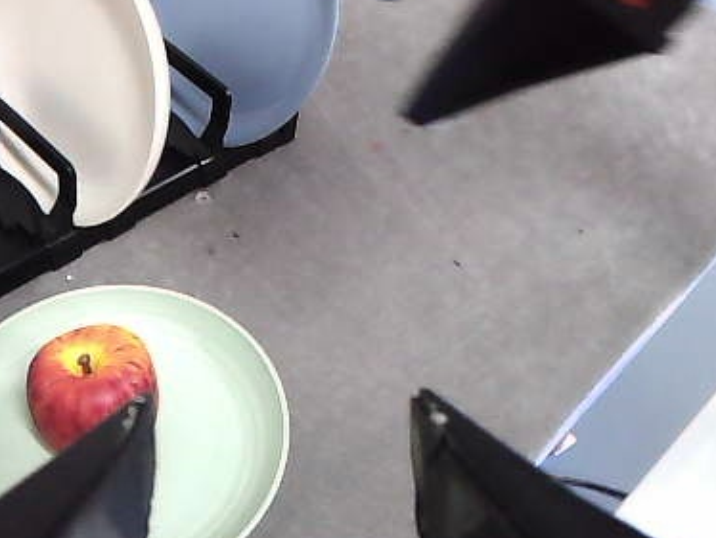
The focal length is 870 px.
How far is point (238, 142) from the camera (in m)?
0.654
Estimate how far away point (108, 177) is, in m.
0.574
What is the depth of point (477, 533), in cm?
10.1
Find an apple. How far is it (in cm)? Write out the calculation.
Position in the image: (89, 370)
Endpoints: (30, 408), (145, 347)
Size in the image = sqrt((145 - 30)^2 + (408 - 347)^2) = 130 px
Actual size: about 6.8 cm
Depth = focal length * actual size / size in the image = 870 * 6.8 / 130 = 45.5 cm
